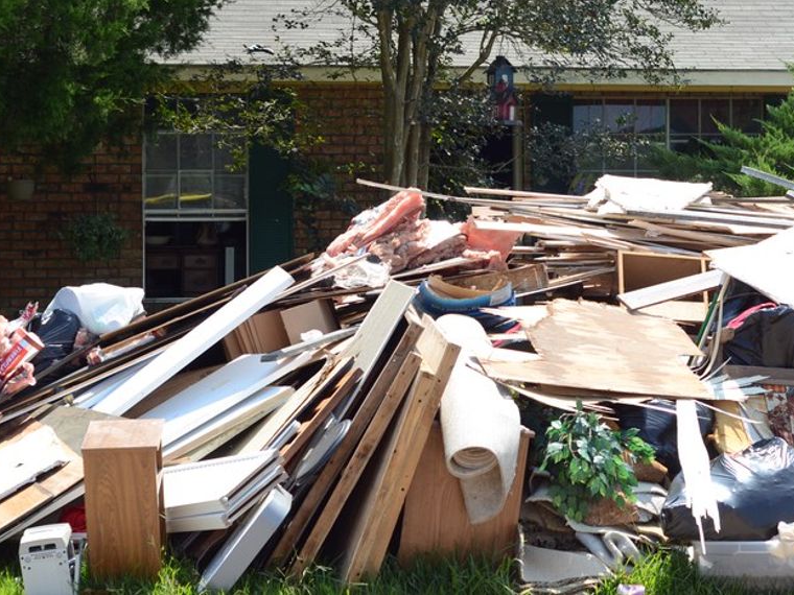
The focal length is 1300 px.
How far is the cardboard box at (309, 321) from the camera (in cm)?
694.1
